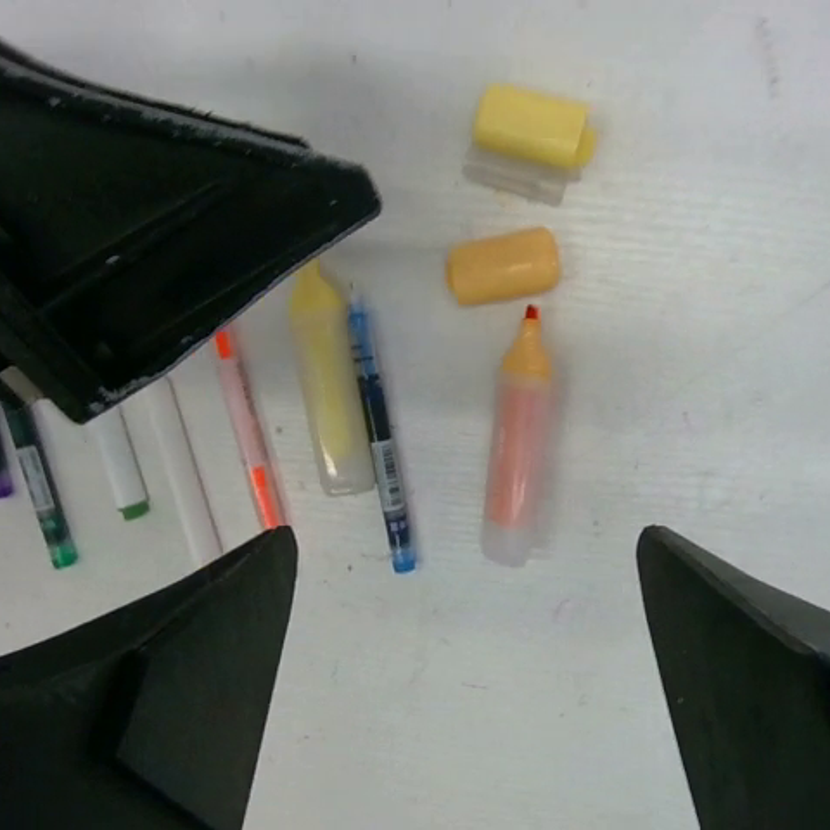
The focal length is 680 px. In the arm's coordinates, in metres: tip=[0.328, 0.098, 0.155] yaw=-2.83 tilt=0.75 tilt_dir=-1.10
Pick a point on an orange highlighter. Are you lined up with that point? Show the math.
Orange highlighter: at (521, 431)
Spot straight below the gripper: (516, 427)
Error right in the image ≈ 0.002 m
Error up in the image ≈ -0.001 m
Image right, in the arm's axes = (cos(yaw), sin(yaw)) = (cos(-2.83), sin(-2.83)) = (-0.952, -0.307)
Image up, in the arm's axes = (-sin(yaw), cos(yaw)) = (0.307, -0.952)
Move = error right × image right + error up × image up = 0.002 × (-0.952, -0.307) + (-0.001) × (0.307, -0.952) = (-0.002, 0.000) m
Target = tip + move = (0.328, 0.098) + (-0.002, 0.000) = (0.326, 0.098) m
Length of the move = √((-0.002)² + 0.000²) = 0.002 m
Lined up (within 0.02 m)? 0.002 < 0.02, so yes
